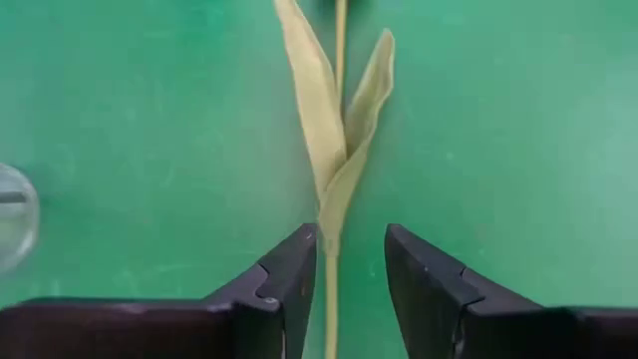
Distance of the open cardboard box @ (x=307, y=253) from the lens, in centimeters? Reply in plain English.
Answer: This photo doesn't show any open cardboard box.
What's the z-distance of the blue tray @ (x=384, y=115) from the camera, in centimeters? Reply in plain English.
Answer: I can't see the blue tray here.
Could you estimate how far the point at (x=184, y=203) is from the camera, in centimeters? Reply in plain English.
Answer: By my estimate, the point at (x=184, y=203) is 15.8cm from the camera.
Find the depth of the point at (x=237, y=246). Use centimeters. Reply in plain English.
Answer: The range from the camera to the point at (x=237, y=246) is 15.4cm.
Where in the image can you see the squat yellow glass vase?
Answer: I'd need a view that shows the squat yellow glass vase, and this one doesn't.
